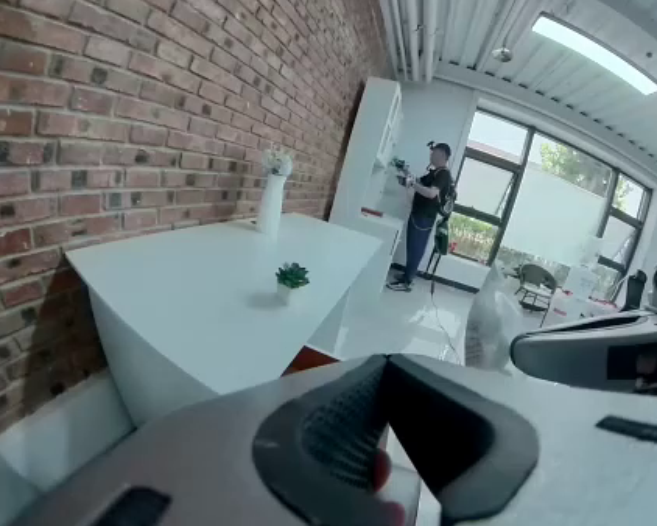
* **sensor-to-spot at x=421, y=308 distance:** 2.3 m
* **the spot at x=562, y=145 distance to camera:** 2.2 m
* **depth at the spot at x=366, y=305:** 2.2 m
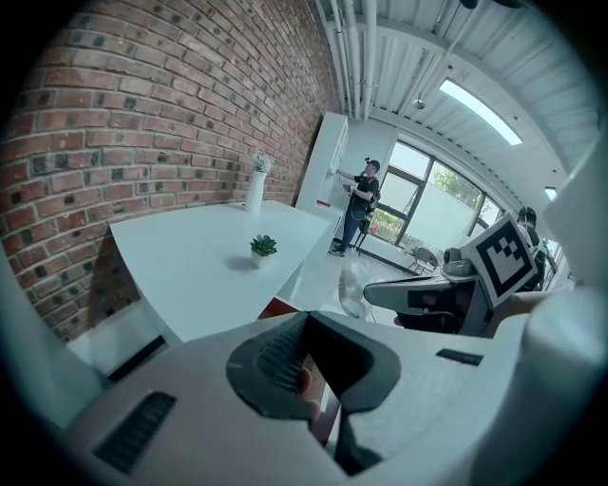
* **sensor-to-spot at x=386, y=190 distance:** 2.9 m
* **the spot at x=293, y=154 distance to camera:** 1.4 m
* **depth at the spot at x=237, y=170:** 0.8 m
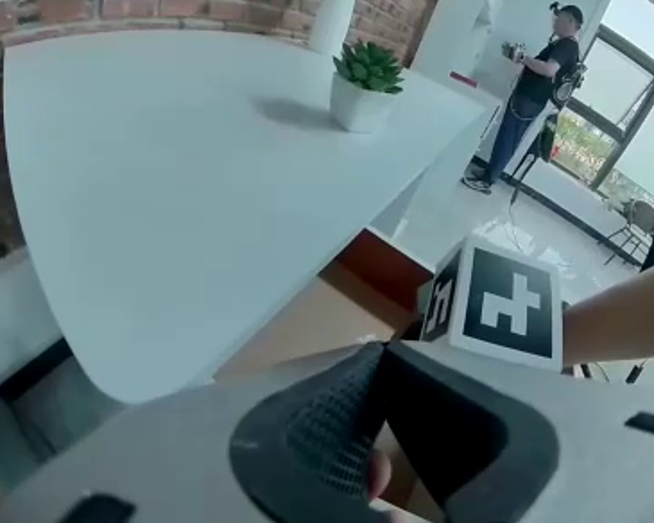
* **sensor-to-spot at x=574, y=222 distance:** 2.2 m
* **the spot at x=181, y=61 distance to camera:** 0.3 m
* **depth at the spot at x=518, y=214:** 2.0 m
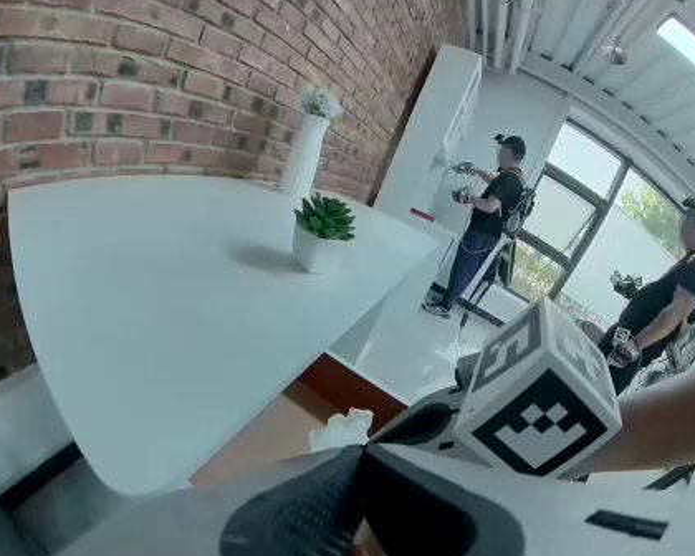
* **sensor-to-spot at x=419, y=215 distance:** 2.1 m
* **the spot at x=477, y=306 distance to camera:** 2.8 m
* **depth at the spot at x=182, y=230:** 0.3 m
